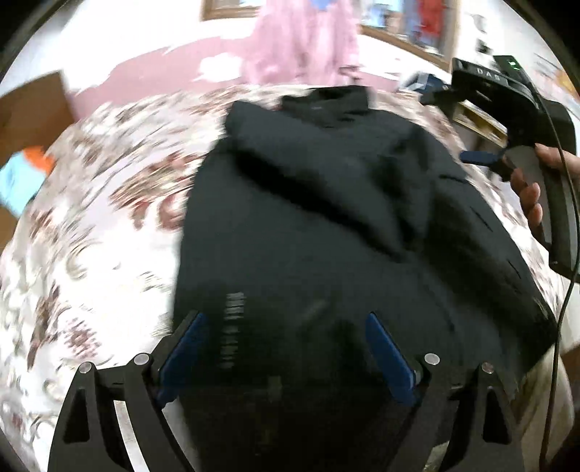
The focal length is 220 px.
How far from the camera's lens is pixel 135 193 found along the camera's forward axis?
21.6cm

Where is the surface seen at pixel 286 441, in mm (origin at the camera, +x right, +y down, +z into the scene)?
(0, 121, 106)

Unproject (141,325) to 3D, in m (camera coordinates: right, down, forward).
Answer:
(-0.127, 0.064, 0.159)

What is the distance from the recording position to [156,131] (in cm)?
35.9

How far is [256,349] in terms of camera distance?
0.14 meters

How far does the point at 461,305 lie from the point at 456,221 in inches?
4.65

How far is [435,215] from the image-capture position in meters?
0.22

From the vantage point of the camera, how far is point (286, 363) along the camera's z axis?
0.14 m

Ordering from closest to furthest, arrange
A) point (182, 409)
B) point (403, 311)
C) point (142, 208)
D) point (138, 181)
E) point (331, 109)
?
point (182, 409), point (403, 311), point (142, 208), point (138, 181), point (331, 109)

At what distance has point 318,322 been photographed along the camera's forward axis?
0.15m

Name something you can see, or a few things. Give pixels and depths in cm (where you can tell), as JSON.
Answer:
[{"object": "large black jacket", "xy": [326, 217], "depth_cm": 21.4}, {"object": "floral bedspread", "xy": [90, 236]}]

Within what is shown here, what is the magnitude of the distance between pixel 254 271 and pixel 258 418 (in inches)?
4.26

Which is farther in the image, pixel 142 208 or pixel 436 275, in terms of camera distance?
pixel 142 208

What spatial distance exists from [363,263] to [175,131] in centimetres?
40.7

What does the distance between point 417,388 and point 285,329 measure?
0.10 m

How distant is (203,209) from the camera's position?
0.20 meters

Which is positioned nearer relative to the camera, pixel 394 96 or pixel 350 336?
pixel 350 336

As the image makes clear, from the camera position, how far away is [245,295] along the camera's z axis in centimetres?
16.0
